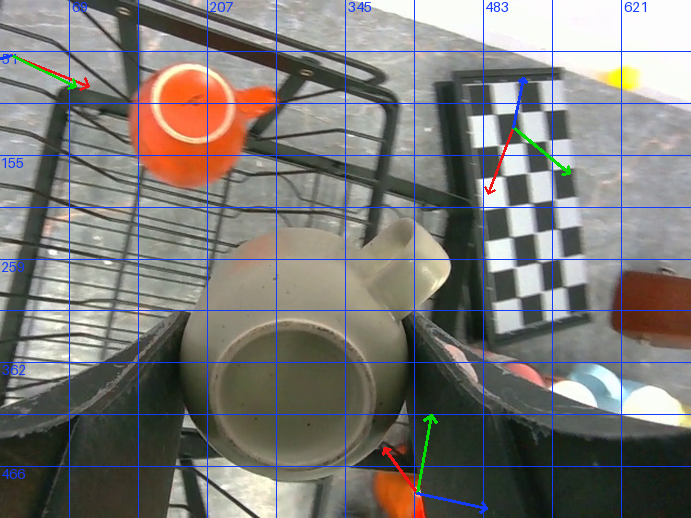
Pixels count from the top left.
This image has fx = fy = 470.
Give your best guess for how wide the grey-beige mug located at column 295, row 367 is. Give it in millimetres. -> 56 millimetres
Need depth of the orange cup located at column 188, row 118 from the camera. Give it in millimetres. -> 220 millimetres
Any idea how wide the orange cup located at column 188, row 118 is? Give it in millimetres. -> 58 millimetres
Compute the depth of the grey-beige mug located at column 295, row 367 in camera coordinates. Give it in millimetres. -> 110 millimetres
